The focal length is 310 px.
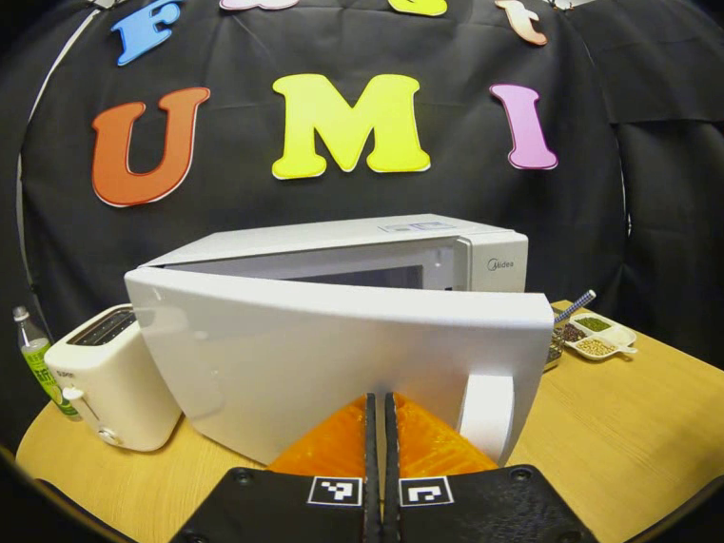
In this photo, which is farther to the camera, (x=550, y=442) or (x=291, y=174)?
(x=291, y=174)

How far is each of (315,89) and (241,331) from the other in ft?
2.07

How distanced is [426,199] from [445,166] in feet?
0.33

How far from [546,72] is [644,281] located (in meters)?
0.82

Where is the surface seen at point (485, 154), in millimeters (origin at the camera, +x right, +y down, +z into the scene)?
(293, -323, 639)

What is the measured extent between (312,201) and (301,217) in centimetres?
4.5

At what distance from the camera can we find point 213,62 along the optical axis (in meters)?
0.48

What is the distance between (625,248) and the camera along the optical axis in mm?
725

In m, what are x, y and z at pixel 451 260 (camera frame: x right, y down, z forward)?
(0.090, -0.013, 0.295)

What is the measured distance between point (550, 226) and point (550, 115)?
1.231 feet

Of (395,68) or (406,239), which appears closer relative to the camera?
(406,239)

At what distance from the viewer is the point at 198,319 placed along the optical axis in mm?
172

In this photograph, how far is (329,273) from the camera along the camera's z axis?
0.27 meters

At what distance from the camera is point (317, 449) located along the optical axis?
0.313 ft

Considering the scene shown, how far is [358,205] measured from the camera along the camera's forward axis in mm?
629

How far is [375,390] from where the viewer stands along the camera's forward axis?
14.6cm

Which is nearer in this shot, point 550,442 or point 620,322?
point 550,442

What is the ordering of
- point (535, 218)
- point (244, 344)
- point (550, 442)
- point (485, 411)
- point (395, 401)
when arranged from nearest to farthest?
point (485, 411), point (395, 401), point (244, 344), point (550, 442), point (535, 218)

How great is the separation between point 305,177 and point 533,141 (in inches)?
23.27

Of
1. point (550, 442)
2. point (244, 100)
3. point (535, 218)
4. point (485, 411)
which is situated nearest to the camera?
point (485, 411)

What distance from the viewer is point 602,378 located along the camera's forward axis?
0.33 m

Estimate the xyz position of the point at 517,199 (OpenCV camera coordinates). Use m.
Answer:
(0.384, -0.206, 0.667)

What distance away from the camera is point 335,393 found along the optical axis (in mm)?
156
